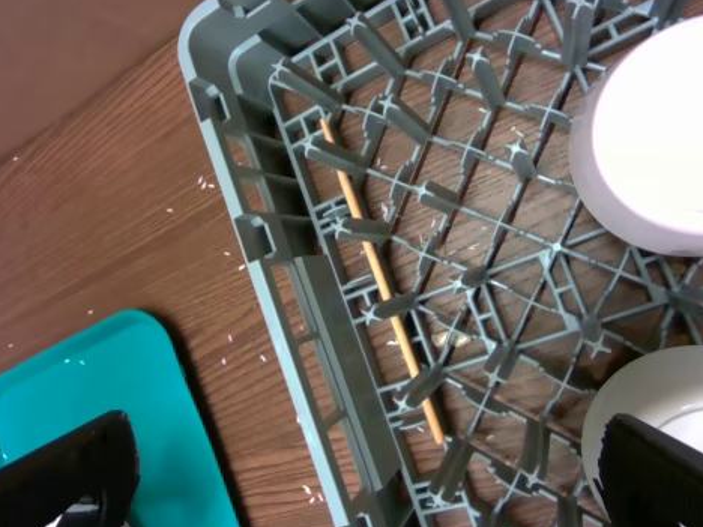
i need the depth for pixel x=421, y=293
In cm, please. Digits only.

34.8

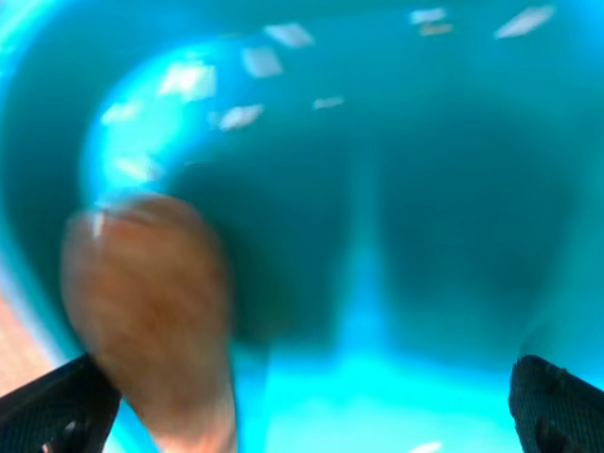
i need the depth for pixel x=14, y=381
In cm, please. Digits only.

13.0

